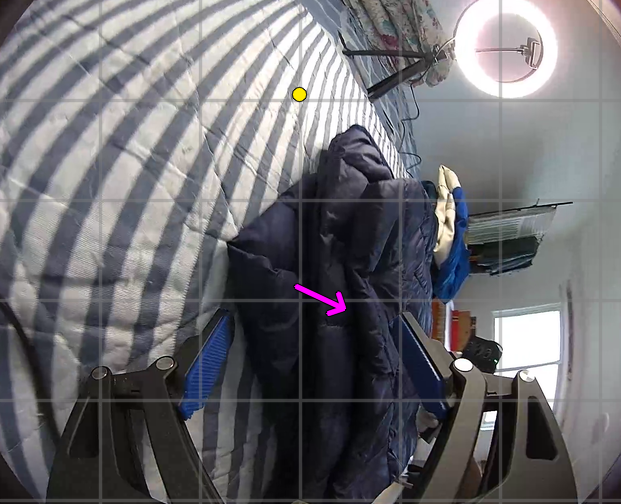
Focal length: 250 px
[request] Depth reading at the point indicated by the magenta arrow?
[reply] 16.4 cm
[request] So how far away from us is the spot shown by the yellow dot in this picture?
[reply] 22.3 cm
